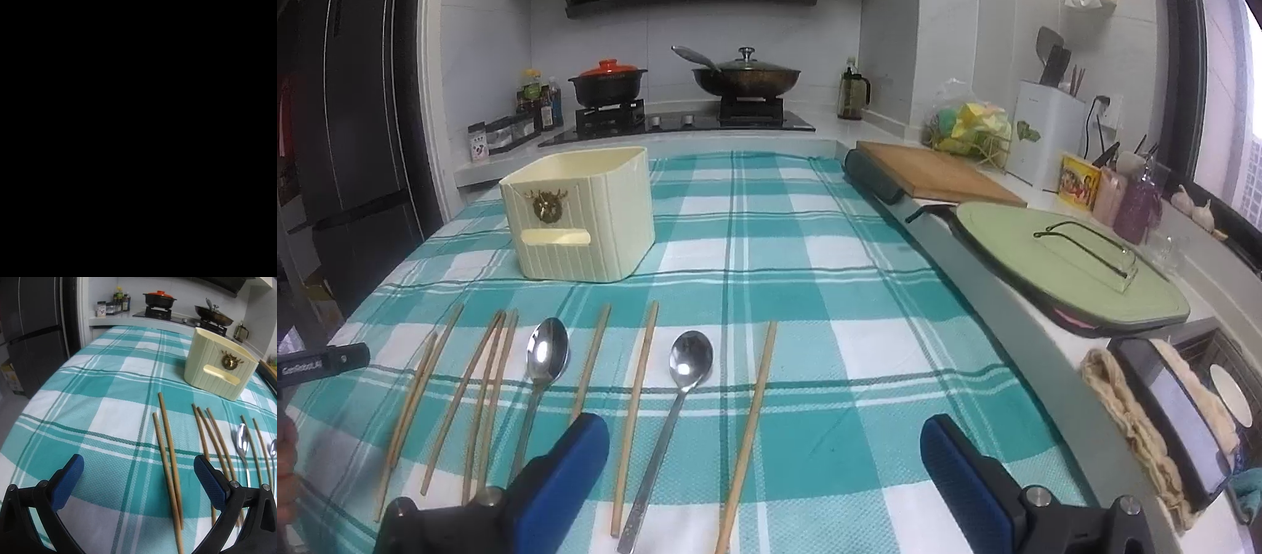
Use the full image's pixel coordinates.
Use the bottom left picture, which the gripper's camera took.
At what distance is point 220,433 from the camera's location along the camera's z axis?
197 millimetres

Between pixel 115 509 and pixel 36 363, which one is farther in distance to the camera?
pixel 36 363

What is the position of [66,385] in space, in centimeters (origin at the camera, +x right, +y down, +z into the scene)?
(-15.6, -6.5, 25.3)

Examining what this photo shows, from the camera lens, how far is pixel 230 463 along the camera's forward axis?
16.1 cm

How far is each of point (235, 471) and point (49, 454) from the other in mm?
289

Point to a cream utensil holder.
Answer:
(218,366)

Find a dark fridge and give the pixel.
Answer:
[30,330]

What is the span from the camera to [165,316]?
709 millimetres

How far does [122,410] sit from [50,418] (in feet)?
0.435

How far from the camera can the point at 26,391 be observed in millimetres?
1071

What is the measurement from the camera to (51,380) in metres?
0.263

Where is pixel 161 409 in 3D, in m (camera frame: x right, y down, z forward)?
(0.040, -0.010, 0.226)

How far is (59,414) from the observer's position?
202 mm

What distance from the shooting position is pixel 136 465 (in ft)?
0.528

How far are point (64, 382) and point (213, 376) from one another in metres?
0.333

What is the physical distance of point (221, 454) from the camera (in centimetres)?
17.3

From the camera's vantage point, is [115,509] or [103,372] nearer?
[115,509]

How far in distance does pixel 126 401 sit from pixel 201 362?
17.6 cm

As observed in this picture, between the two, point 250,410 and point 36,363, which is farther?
point 36,363

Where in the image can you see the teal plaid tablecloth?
[96,409]
